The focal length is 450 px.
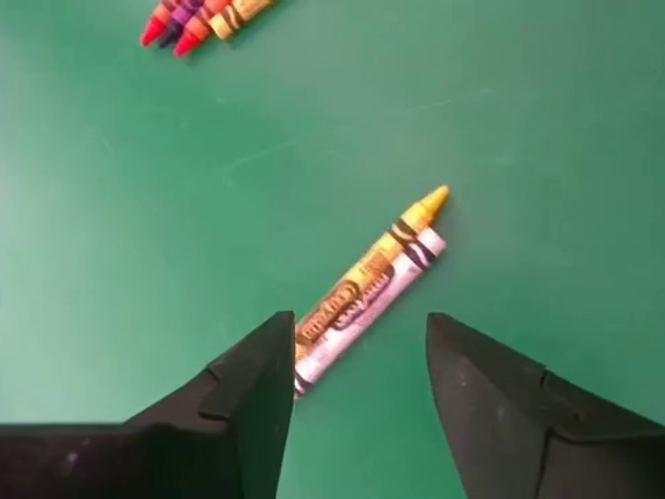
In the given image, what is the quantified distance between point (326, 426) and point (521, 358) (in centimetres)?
9.4

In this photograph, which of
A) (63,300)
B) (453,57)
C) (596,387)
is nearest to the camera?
(596,387)

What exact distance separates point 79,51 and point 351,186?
0.153 m

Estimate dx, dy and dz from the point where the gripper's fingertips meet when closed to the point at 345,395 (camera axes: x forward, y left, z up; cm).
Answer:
(4.5, 0.3, -3.1)

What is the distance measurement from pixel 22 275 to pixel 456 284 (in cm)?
19.4

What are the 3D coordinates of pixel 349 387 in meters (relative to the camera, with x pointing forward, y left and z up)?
(0.155, -0.006, -0.048)

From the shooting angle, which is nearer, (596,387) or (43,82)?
(596,387)

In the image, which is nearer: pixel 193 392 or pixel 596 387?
pixel 193 392

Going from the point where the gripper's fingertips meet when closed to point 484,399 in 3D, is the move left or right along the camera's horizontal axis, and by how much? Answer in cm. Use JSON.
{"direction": "right", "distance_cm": 1.8}

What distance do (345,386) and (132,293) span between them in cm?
9.8

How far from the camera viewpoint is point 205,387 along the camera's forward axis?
6.7 centimetres

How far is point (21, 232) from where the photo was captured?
208 millimetres

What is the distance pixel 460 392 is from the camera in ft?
0.281

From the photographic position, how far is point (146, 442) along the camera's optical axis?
34mm

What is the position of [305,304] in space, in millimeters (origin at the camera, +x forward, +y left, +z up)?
(163, 10, -20)

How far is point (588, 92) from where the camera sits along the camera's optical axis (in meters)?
0.143

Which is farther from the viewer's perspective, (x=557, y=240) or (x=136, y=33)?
(x=136, y=33)

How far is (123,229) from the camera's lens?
7.49 inches

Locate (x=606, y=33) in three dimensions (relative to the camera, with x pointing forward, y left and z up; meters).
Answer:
(0.143, -0.086, 0.068)

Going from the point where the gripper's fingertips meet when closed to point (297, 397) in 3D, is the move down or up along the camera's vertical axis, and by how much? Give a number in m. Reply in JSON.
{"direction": "down", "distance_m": 0.032}

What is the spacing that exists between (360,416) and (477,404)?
81mm

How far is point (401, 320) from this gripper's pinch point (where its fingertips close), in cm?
4.6

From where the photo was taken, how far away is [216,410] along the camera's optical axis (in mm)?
60

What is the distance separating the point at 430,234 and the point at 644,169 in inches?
2.60

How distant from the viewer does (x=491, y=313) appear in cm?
14.4

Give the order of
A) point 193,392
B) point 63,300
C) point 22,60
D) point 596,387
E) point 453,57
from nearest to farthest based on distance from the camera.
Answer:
point 193,392, point 596,387, point 453,57, point 63,300, point 22,60

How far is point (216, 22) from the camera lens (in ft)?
0.588
